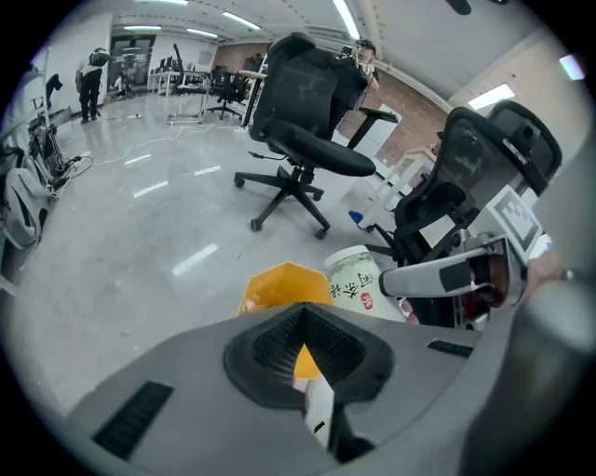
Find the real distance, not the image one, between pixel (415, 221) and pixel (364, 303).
70.5 cm
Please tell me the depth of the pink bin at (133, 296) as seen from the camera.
This image doesn't seem to have a pink bin in it.
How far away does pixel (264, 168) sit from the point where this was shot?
109.3 cm
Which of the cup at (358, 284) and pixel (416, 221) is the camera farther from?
pixel (416, 221)
